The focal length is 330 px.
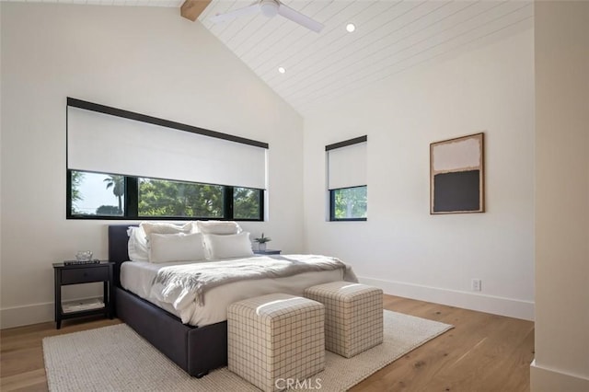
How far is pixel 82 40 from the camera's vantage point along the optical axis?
11.4ft

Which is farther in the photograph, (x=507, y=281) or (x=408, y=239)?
(x=408, y=239)

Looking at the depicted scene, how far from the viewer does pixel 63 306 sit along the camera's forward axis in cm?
314

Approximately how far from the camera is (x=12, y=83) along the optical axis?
3.08m

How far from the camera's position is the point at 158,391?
1858 mm

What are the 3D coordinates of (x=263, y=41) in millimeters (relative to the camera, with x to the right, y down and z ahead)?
(-418, -2090, 4473)

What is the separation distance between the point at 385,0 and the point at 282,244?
359 centimetres

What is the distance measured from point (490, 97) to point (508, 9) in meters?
0.81

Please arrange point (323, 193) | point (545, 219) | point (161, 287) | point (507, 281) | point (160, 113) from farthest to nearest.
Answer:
point (323, 193), point (160, 113), point (507, 281), point (161, 287), point (545, 219)

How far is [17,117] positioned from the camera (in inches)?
122

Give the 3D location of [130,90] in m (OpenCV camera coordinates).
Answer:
(-1.90, -1.22, 3.82)

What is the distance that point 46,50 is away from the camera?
3.27 metres

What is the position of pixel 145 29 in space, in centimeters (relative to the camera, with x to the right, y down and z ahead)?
(-179, -200, 398)

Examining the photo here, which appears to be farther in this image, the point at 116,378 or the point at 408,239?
the point at 408,239

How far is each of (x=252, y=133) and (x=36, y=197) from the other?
2.83 meters

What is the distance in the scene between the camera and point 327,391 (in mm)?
1863

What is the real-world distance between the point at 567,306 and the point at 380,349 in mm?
1221

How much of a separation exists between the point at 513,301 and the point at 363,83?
3163 millimetres

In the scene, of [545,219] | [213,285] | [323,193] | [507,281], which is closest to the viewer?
[545,219]

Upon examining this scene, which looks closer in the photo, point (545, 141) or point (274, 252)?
point (545, 141)

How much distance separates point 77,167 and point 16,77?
0.95 meters

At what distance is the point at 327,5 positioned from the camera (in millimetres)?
3633

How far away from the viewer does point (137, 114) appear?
384 cm
